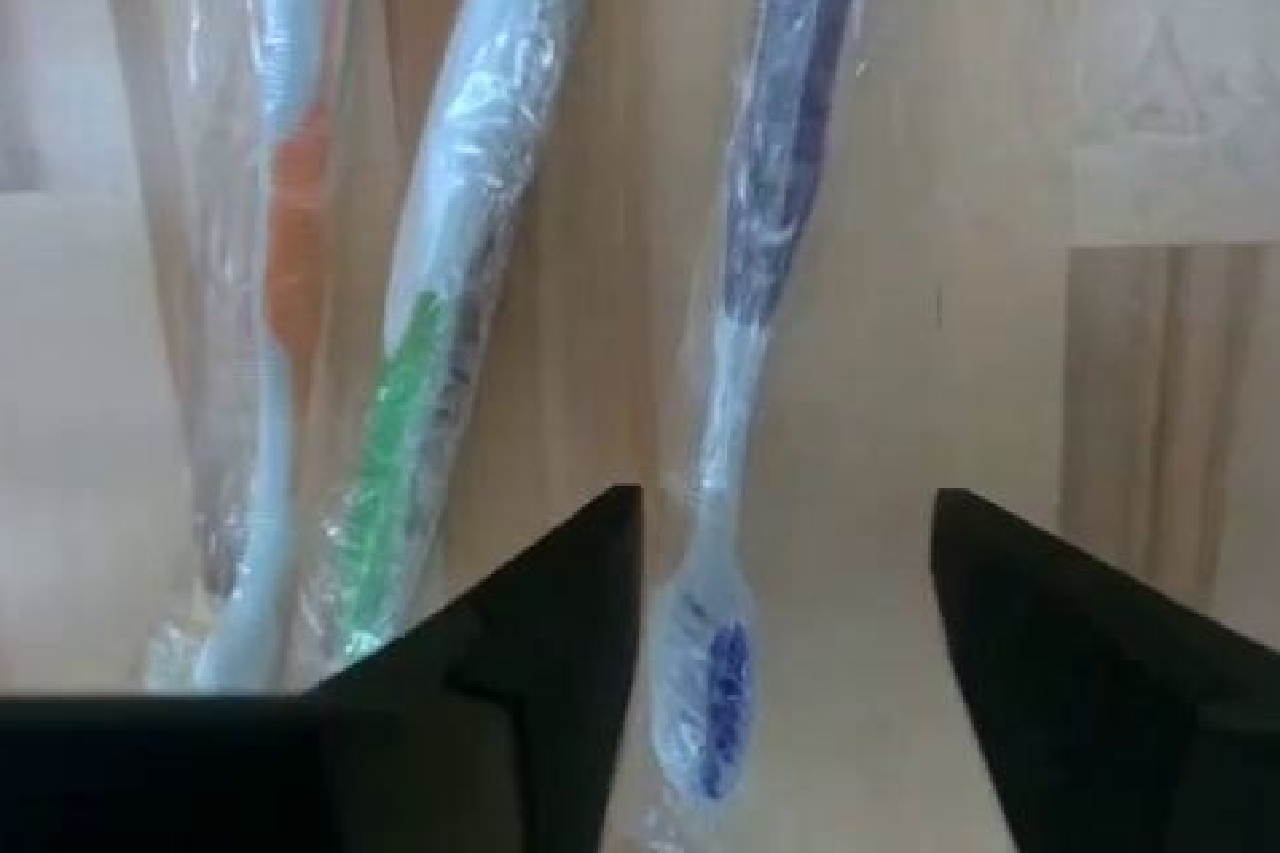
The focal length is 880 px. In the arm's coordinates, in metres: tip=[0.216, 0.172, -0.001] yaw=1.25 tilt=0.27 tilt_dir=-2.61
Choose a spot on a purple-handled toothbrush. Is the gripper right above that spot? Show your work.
Purple-handled toothbrush: at (760, 288)
Where the gripper would land: (799, 494)
Gap right in the picture ≈ -0.006 m
Gap up in the picture ≈ 0.028 m
Picture right, in the arm's axes = (cos(yaw), sin(yaw)) = (cos(1.25), sin(1.25)) = (0.315, 0.949)
Picture up, in the arm's axes = (-sin(yaw), cos(yaw)) = (-0.949, 0.315)
Move = gap right × picture right + gap up × picture up = -0.006 × (0.315, 0.949) + 0.028 × (-0.949, 0.315) = (-0.028, 0.003) m
New position = tip + move = (0.216, 0.172) + (-0.028, 0.003) = (0.188, 0.175) m
Length of the move = √((-0.028)² + 0.003²) = 0.028 m
Lined up (within 0.02 m)? 0.028 ≥ 0.02, so no
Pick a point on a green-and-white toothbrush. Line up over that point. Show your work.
Green-and-white toothbrush: at (452, 237)
Where the gripper would land: (799, 494)
Gap right in the picture ≈ -0.046 m
Gap up in the picture ≈ 0.034 m
Picture right, in the arm's axes = (cos(yaw), sin(yaw)) = (cos(1.25), sin(1.25)) = (0.315, 0.949)
Picture up, in the arm's axes = (-sin(yaw), cos(yaw)) = (-0.949, 0.315)
Move = gap right × picture right + gap up × picture up = -0.046 × (0.315, 0.949) + 0.034 × (-0.949, 0.315) = (-0.047, -0.033) m
New position = tip + move = (0.216, 0.172) + (-0.047, -0.033) = (0.169, 0.139) m
Length of the move = √((-0.047)² + (-0.033)²) = 0.057 m
Lined up already (within 0.02 m)? 0.057 ≥ 0.02, so no
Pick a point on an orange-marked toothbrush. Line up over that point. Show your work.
Orange-marked toothbrush: at (293, 264)
Where the gripper would land: (799, 494)
Gap right in the picture ≈ -0.073 m
Gap up in the picture ≈ 0.030 m
Picture right, in the arm's axes = (cos(yaw), sin(yaw)) = (cos(1.25), sin(1.25)) = (0.315, 0.949)
Picture up, in the arm's axes = (-sin(yaw), cos(yaw)) = (-0.949, 0.315)
Move = gap right × picture right + gap up × picture up = -0.073 × (0.315, 0.949) + 0.030 × (-0.949, 0.315) = (-0.051, -0.060) m
New position = tip + move = (0.216, 0.172) + (-0.051, -0.060) = (0.165, 0.112) m
Length of the move = √((-0.051)² + (-0.060)²) = 0.079 m
Lined up already (within 0.02 m)? 0.079 ≥ 0.02, so no
